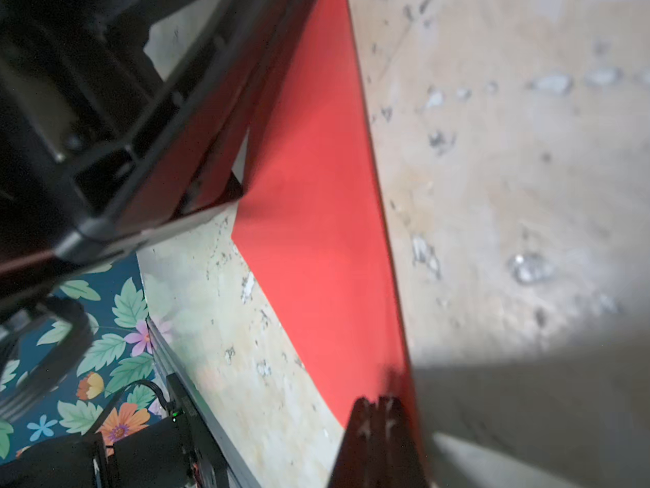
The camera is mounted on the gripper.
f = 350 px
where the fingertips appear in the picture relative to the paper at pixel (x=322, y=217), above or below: Below.
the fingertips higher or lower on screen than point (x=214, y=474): Higher.
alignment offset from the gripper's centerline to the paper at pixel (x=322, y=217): Left 14 mm; up 43 mm.
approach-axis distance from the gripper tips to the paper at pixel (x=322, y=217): 28 mm.
